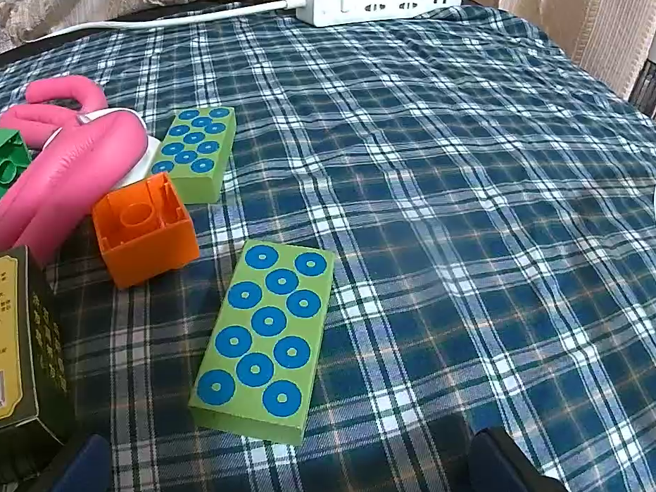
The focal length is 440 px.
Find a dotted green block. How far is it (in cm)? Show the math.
Position in the image: (265, 348)
Edge pixels: (212, 330), (320, 350)
Size in pixels = sqrt((320 - 212)^2 + (350 - 330)^2) = 110 px
Real size ≈ 3.1 cm
Depth = focal length * real size / size in pixels = 440 * 3.1 / 110 = 12.4 cm
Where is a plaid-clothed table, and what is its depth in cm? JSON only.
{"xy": [431, 235], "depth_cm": 16.3}
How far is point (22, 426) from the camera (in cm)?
8.7
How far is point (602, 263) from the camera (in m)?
0.154
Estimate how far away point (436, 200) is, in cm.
17.4
